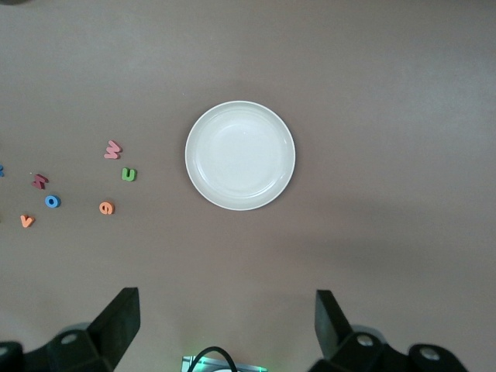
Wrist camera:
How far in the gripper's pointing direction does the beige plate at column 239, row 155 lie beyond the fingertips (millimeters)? 406 millimeters.
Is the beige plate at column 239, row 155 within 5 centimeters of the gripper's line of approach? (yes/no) No.
